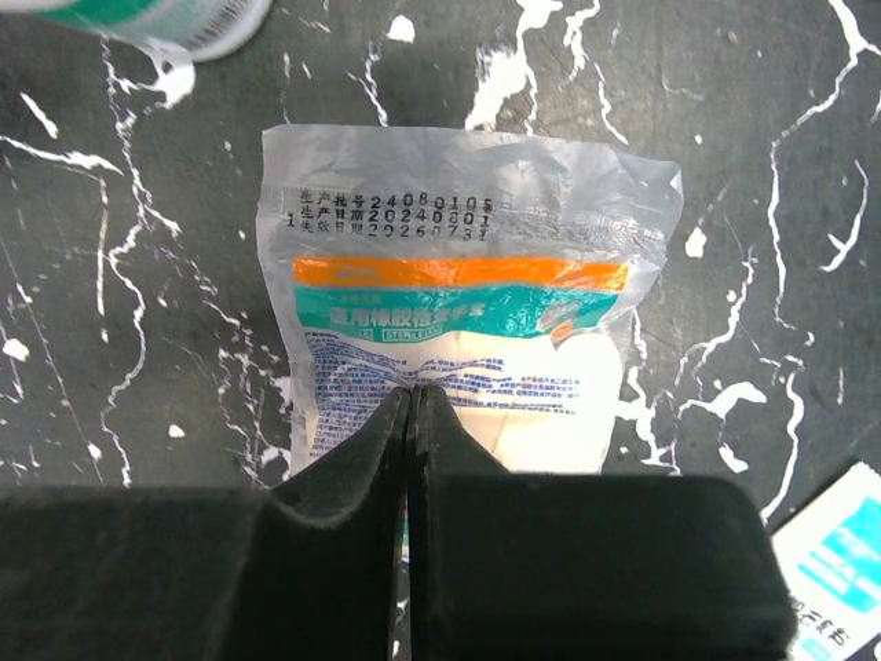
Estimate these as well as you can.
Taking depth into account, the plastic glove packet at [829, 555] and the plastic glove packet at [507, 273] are 14.4 centimeters apart.
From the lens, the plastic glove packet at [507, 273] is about 13.2 centimeters away.
